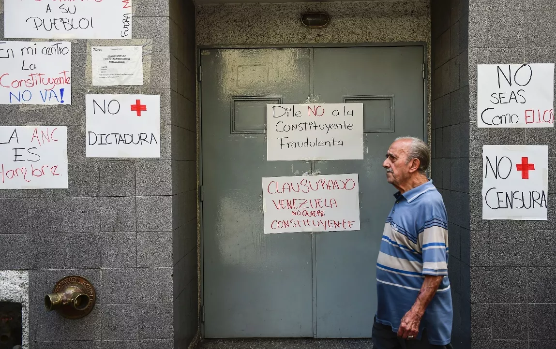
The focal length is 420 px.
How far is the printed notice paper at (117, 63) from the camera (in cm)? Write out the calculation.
Edges: (91, 65), (142, 65)
Physical span ≈ 37.0 cm
Apparent span = 142 − 91 = 51 px
Depth = focal length × physical span / apparent span = 420 × 37.0 / 51 = 304.7 cm
